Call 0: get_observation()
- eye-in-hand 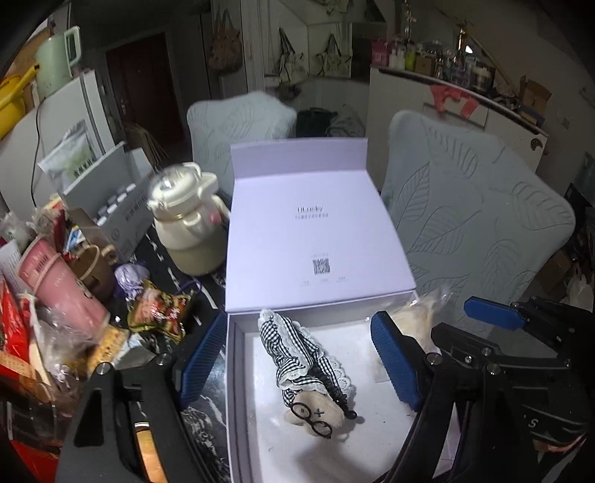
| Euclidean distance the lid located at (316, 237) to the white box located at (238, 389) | 0.205 metres |
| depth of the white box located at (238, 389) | 0.211 metres |
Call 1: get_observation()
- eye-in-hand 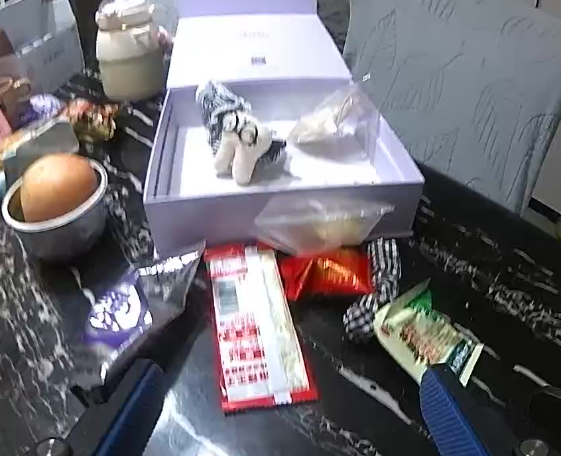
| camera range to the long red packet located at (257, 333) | 0.264 metres |
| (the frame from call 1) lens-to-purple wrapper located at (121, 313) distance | 0.239 metres |
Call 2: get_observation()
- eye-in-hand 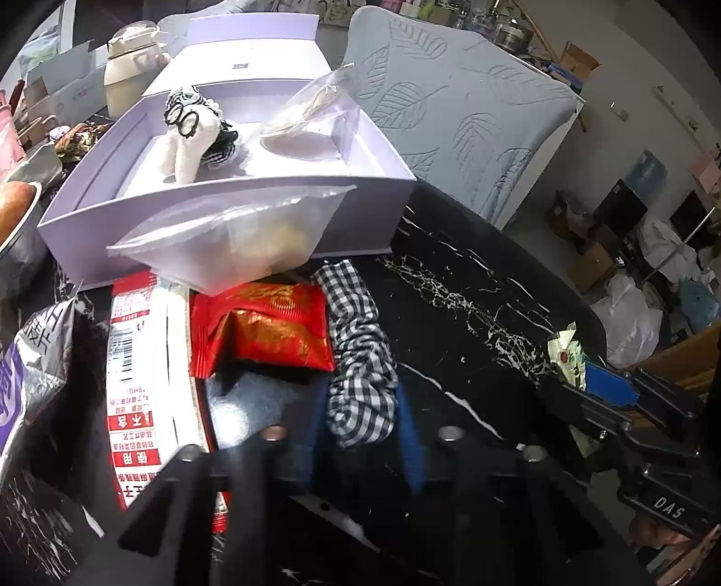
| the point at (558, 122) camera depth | 0.319 metres |
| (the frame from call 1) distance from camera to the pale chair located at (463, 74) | 0.591 metres |
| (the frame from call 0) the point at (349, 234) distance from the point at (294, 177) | 0.138 metres |
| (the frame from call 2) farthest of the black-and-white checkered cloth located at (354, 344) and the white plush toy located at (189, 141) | the white plush toy |
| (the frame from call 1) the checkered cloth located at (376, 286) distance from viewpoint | 0.272 metres |
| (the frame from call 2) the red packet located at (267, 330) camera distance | 0.107 metres |
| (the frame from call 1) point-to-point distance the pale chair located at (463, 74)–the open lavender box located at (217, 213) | 0.512 metres |
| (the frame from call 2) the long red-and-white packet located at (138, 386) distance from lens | 0.094 metres |
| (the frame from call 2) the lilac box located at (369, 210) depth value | 0.153 metres |
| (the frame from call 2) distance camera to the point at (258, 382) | 0.122 metres |
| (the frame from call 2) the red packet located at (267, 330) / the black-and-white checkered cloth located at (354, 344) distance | 0.037 metres |
